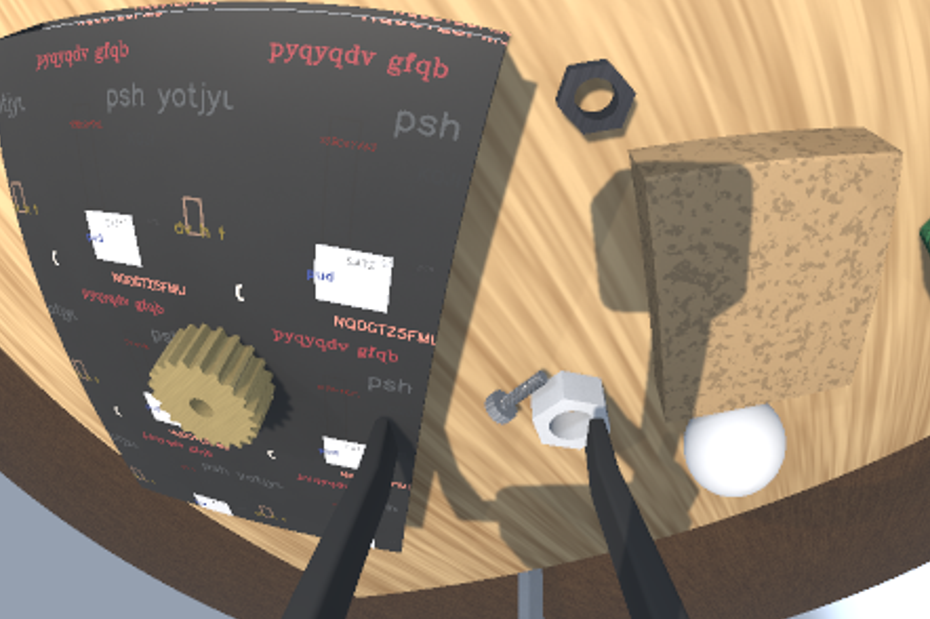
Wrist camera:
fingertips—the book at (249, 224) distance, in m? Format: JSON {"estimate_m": 0.095}
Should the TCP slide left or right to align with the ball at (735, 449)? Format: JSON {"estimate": "right"}
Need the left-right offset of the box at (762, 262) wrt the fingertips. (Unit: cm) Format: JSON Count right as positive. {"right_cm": 7.3}
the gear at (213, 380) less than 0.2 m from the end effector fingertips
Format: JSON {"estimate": true}
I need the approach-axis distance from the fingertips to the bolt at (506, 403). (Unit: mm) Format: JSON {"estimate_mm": 18}
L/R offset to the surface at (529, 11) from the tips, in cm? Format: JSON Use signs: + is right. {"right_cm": 1.4}
